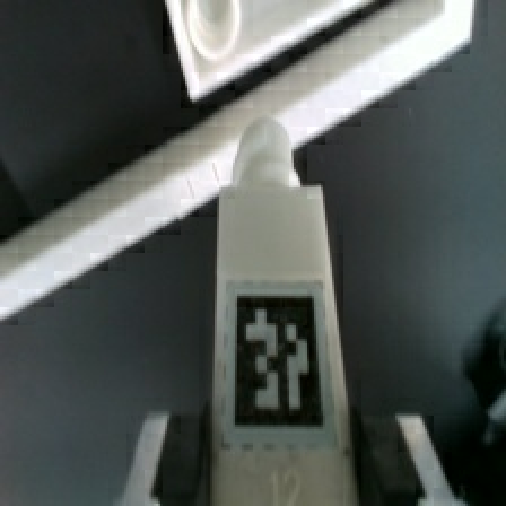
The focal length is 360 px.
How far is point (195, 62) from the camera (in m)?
0.236
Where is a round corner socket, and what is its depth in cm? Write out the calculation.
Position in the image: (215, 37)
Endpoints: (188, 30), (238, 30)
Span in pixels = 238 - 188 = 50 px
Physical span ~ 3.2 cm
Distance = focal length * physical span / span in pixels = 360 * 3.2 / 50 = 23.0 cm
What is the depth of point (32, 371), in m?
0.346
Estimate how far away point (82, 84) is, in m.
0.256
